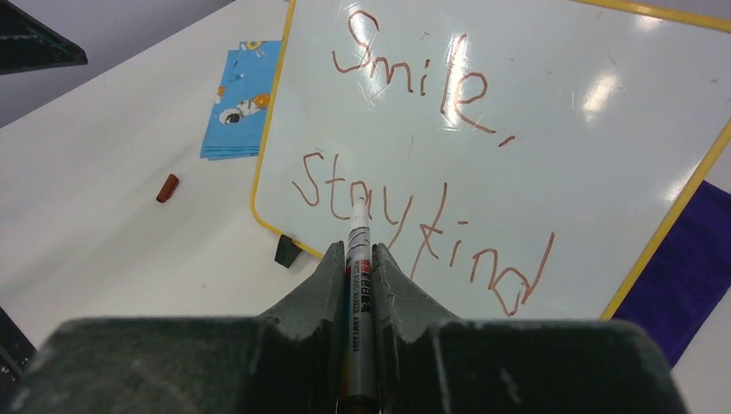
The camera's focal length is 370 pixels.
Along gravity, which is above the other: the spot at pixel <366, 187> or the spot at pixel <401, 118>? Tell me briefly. The spot at pixel <401, 118> is higher.
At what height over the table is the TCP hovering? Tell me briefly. I'd estimate 234 millimetres.
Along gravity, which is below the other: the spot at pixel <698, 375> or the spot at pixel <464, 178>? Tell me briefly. The spot at pixel <698, 375> is lower.
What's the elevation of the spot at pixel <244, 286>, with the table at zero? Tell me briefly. Its height is 0 millimetres.
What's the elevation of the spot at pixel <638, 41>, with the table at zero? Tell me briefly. Its height is 230 millimetres.
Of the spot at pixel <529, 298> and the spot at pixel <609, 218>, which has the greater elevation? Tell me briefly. It's the spot at pixel <609, 218>.
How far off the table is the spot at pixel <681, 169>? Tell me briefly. Its height is 176 millimetres.
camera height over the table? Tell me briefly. The camera is at 363 millimetres.
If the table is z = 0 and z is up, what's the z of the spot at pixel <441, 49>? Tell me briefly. Its height is 203 millimetres.
